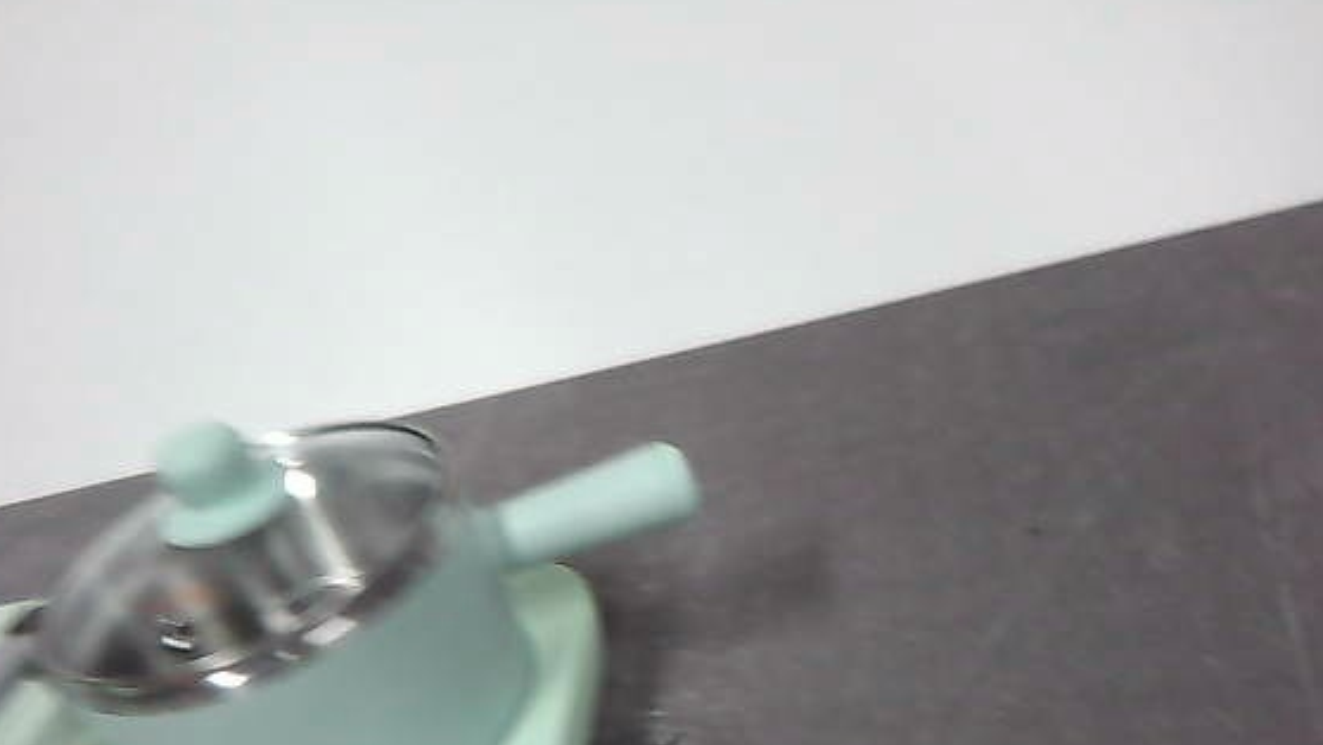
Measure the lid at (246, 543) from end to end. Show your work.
Actual size: about 15.0 cm
Endpoints: (38, 634), (438, 460)
Size in the image = sqrt((438 - 38)^2 + (634 - 460)^2) = 436 px
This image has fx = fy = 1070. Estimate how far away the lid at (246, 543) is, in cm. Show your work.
Distance from the camera = focal length * actual size / size in the image = 1070 * 15.0 / 436 = 36.8 cm
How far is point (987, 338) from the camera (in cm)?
65.9
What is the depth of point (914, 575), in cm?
49.4
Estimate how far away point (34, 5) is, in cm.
69.6
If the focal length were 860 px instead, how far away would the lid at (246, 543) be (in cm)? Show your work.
Distance from the camera = focal length * actual size / size in the image = 860 * 15.0 / 436 = 29.6 cm
